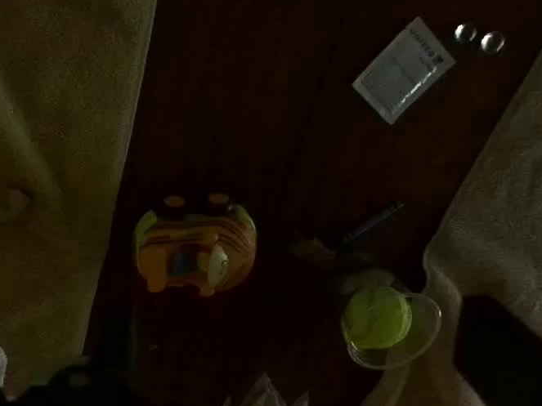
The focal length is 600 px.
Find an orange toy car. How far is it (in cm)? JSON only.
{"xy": [195, 247], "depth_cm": 56.3}
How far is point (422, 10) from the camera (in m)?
0.532
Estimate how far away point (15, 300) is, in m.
0.608
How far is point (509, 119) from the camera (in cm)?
60.3
